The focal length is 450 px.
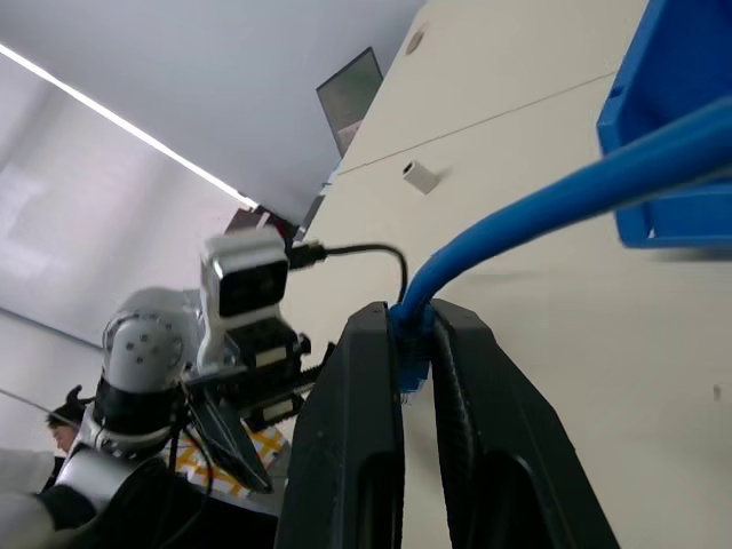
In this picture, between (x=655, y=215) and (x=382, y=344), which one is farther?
(x=655, y=215)

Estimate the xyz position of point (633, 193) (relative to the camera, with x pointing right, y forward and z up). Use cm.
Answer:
(3.1, 5.1, 0.9)

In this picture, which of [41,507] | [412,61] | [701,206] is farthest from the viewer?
[412,61]

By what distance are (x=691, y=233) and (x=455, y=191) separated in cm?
26.3

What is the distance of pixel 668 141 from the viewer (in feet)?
0.15

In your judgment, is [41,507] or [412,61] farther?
[412,61]

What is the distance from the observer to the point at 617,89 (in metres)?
0.21

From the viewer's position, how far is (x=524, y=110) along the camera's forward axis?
0.41 meters

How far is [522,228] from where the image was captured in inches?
2.47

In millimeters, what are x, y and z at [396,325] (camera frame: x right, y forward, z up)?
(7, 92, -10)

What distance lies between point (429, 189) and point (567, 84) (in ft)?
0.53

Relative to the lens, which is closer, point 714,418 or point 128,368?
point 714,418

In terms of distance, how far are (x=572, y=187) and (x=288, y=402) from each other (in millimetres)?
239

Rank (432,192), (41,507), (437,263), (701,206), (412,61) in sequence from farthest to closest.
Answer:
(412,61)
(432,192)
(41,507)
(701,206)
(437,263)

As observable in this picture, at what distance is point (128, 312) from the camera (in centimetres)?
30.6

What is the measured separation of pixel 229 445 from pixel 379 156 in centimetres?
52.9

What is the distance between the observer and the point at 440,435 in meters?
0.07

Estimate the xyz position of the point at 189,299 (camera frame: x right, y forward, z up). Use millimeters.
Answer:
(-121, 320, -17)

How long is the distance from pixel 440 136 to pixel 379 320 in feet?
1.61

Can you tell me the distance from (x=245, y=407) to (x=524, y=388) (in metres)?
0.21

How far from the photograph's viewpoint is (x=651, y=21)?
0.21m

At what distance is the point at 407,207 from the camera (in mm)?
511

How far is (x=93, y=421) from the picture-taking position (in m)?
0.34
